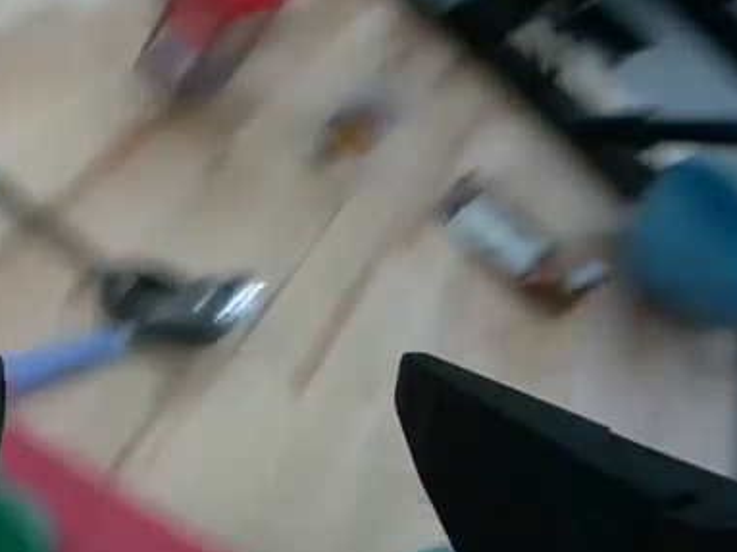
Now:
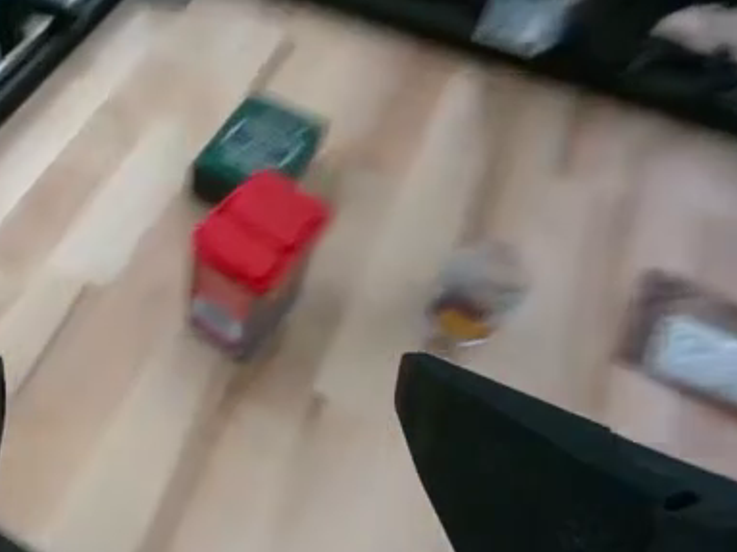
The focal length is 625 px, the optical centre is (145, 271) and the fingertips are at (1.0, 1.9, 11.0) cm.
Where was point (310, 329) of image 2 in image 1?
[231, 108]
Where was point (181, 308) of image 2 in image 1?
[139, 50]
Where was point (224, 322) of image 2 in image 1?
[177, 57]
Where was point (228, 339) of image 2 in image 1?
[173, 74]
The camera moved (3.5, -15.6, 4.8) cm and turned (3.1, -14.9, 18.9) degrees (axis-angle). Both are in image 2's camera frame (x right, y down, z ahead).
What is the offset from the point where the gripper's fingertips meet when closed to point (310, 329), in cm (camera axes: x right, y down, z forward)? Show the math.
In image 1: (231, 108)
Lens distortion: small
Without the rotation = (231, 108) rotated by (-3.1, 14.9, -18.9) degrees = (344, 87)
Shift in y = 87 - 329 = -242 px
Pixels from centre = 87 - 271 = -184 px
Depth = (focal length * move down - pixels from centre * move ahead) / shift = (625 * (-15.6) - (-184) * 4.8) / (-242) = (-9750 - (-883.2)) / (-242) = -8866.8 / (-242) = 36.6 cm
Right of the camera = (x - centre x) * depth / focal length = (310 - 145) * 36.6 / 625 = 9.7 cm
Down from the camera = (y - centre y) * depth / focal length = (329 - 271) * 36.6 / 625 = 3.4 cm
Offset = (right, down, depth) - fingertips = (9.7, 3.4, 36.6) - (1.0, 1.9, 11.0) = (8.7, 1.5, 25.6) cm
Between the fingers? no
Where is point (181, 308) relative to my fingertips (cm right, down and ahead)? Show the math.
In image 1: (139, 50)
Lens distortion: small
Without the rotation = (139, 50) rotated by (-3.1, 14.9, -18.9) degrees = (233, 71)
Shift in y = 71 - 308 = -237 px
Pixels from centre = 71 - 271 = -200 px
Depth = (focal length * move down - pixels from centre * move ahead) / shift = (625 * (-15.6) - (-200) * 4.8) / (-237) = (-9750 - (-960)) / (-237) = -8790 / (-237) = 37.1 cm
Right of the camera = (x - centre x) * depth / focal length = (181 - 145) * 37.1 / 625 = 2.1 cm
Down from the camera = (y - centre y) * depth / focal length = (308 - 271) * 37.1 / 625 = 2.2 cm
Offset = (right, down, depth) - fingertips = (2.1, 2.2, 37.1) - (1.0, 1.9, 11.0) = (1.1, 0.3, 26.1) cm
Between the fingers? no
